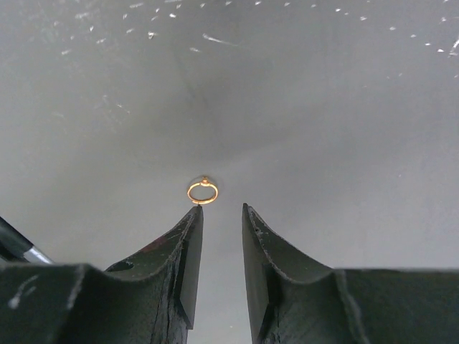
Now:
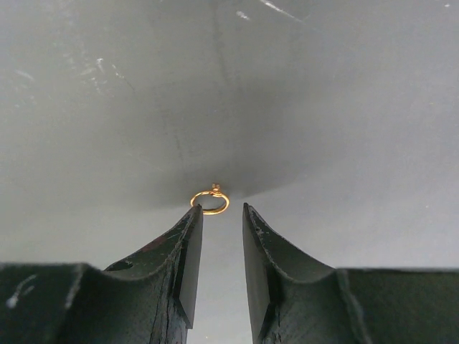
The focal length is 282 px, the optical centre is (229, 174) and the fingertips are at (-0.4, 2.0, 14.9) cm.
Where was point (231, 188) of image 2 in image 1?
[218, 179]
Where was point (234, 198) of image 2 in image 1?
[222, 188]
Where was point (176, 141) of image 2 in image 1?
[167, 146]
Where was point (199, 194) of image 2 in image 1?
[192, 186]
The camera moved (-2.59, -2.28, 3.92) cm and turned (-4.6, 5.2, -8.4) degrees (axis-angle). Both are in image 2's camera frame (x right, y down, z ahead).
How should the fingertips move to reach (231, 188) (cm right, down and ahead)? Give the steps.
In image 1: (218, 179)
Lens distortion: small
Corrected for the turn = (218, 179) rotated by (4.6, -5.2, 8.4) degrees = (193, 153)
Shift in x = 193 - 231 = -38 px
Pixels from centre = 193 - 229 = -36 px
Depth = (focal length * move right - pixels from centre * move ahead) / shift = (282 * (-2.59) - (-36) * 3.92) / (-38) = (-730.38 - (-141.12)) / (-38) = -589.26 / (-38) = 15.5 cm
Right of the camera = (x - centre x) * depth / focal length = (231 - 229) * 15.5 / 282 = 0.1 cm
Down from the camera = (y - centre y) * depth / focal length = (188 - 174) * 15.5 / 282 = 0.8 cm
From the fingertips = (right, down, depth) - fingertips = (0.1, 0.8, 15.5) - (-0.4, 2.0, 14.9) = (0.5, -1.2, 0.6) cm
Is that point where the fingertips would close? maybe
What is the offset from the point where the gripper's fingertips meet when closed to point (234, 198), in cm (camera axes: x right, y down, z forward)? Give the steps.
In image 1: (222, 188)
Lens distortion: small
Corrected for the turn = (222, 188) rotated by (4.6, -5.2, 8.4) degrees = (196, 162)
Shift in x = 196 - 234 = -38 px
Pixels from centre = 196 - 229 = -33 px
Depth = (focal length * move right - pixels from centre * move ahead) / shift = (282 * (-2.59) - (-33) * 3.92) / (-38) = (-730.38 - (-129.36)) / (-38) = -601.02 / (-38) = 15.8 cm
Right of the camera = (x - centre x) * depth / focal length = (234 - 229) * 15.8 / 282 = 0.3 cm
Down from the camera = (y - centre y) * depth / focal length = (198 - 174) * 15.8 / 282 = 1.3 cm
From the fingertips = (right, down, depth) - fingertips = (0.3, 1.3, 15.8) - (-0.4, 2.0, 14.9) = (0.7, -0.7, 0.9) cm
Is that point where the fingertips would close? maybe
